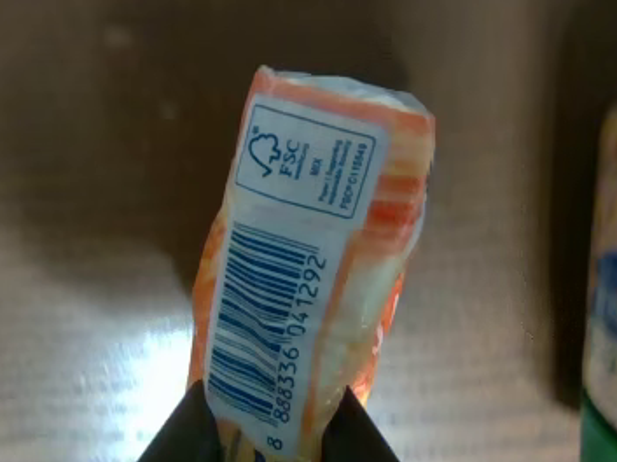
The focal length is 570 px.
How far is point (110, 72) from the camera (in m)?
0.114
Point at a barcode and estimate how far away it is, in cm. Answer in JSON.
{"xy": [264, 265], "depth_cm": 7.7}
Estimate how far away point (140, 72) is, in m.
0.115
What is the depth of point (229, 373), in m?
0.080
